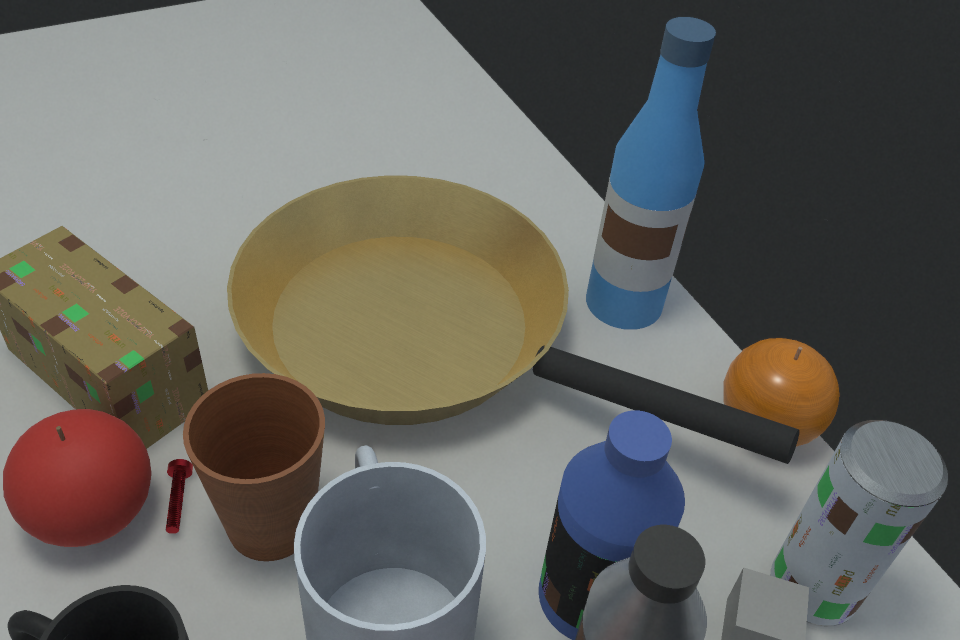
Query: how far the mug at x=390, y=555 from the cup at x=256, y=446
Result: Just about 4.1 inches.
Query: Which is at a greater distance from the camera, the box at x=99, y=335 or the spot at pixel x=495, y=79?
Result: The spot at pixel x=495, y=79 is the farther one.
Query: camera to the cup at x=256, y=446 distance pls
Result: Roughly 22.2 inches.
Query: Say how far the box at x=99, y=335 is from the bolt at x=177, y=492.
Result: That's roughly 4.2 inches.
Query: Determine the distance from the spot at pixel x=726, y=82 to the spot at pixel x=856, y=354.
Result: I get 32.5 inches.
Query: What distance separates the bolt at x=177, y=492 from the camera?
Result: Approximately 22.6 inches.
